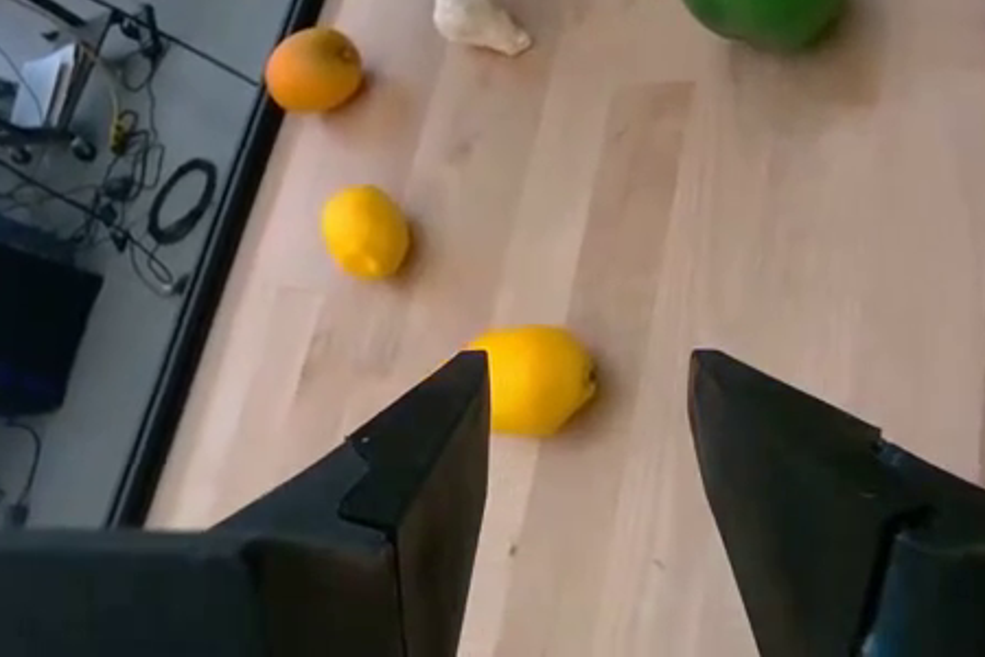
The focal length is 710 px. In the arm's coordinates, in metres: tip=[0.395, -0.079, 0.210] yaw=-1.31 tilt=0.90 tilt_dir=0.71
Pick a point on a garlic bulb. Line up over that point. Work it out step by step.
Garlic bulb: at (471, 20)
Spot straight below the gripper: (811, 518)
Offset right in the picture ≈ -0.151 m
Offset up in the picture ≈ 0.304 m
Picture right, in the arm's axes = (cos(yaw), sin(yaw)) = (cos(-1.31), sin(-1.31)) = (0.258, -0.966)
Picture up, in the arm's axes = (-sin(yaw), cos(yaw)) = (0.966, 0.258)
Move = offset right × picture right + offset up × picture up = -0.151 × (0.258, -0.966) + 0.304 × (0.966, 0.258) = (0.255, 0.224) m
Goal = tip + move = (0.395, -0.079) + (0.255, 0.224) = (0.650, 0.145) m
Length of the move = √(0.255² + 0.224²) = 0.339 m
Lined up already (within 0.02 m)? 0.339 ≥ 0.02, so no
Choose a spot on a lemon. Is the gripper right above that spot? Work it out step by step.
Lemon: at (360, 220)
Spot straight below the gripper: (811, 518)
Offset right in the picture ≈ -0.221 m
Offset up in the picture ≈ 0.176 m
Picture right, in the arm's axes = (cos(yaw), sin(yaw)) = (cos(-1.31), sin(-1.31)) = (0.258, -0.966)
Picture up, in the arm's axes = (-sin(yaw), cos(yaw)) = (0.966, 0.258)
Move = offset right × picture right + offset up × picture up = -0.221 × (0.258, -0.966) + 0.176 × (0.966, 0.258) = (0.113, 0.259) m
Goal = tip + move = (0.395, -0.079) + (0.113, 0.259) = (0.508, 0.180) m
Length of the move = √(0.113² + 0.259²) = 0.283 m
Lined up (within 0.02 m)? 0.283 ≥ 0.02, so no
